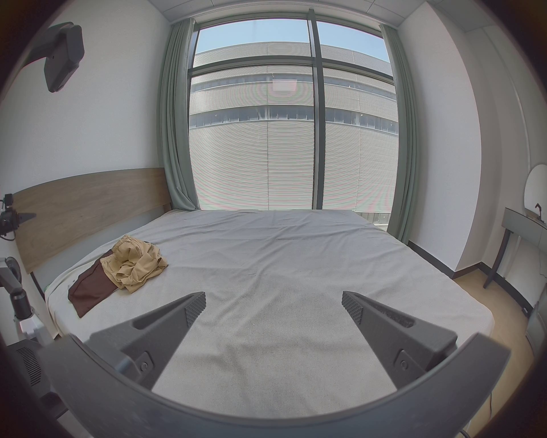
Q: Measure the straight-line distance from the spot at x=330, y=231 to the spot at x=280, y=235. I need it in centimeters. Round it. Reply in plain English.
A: The real-world distance between the spot at x=330, y=231 and the spot at x=280, y=235 is approximately 32 centimetres.
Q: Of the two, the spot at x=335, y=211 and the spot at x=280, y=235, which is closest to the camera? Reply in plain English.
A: Of the spot at x=335, y=211 and the spot at x=280, y=235, the lower depth value goes to the spot at x=280, y=235.
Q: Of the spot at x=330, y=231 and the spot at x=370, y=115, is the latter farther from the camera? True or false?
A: True.
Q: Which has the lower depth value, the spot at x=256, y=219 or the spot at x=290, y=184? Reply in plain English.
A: Depth-wise, of the spot at x=256, y=219 and the spot at x=290, y=184, the nearer is the spot at x=256, y=219.
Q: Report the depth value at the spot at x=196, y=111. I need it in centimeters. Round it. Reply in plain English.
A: In camera coordinates, the spot at x=196, y=111 has a depth of 127 centimetres.
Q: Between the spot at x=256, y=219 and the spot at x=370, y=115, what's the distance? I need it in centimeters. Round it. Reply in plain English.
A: The actual distance between the spot at x=256, y=219 and the spot at x=370, y=115 is close to 160 centimetres.
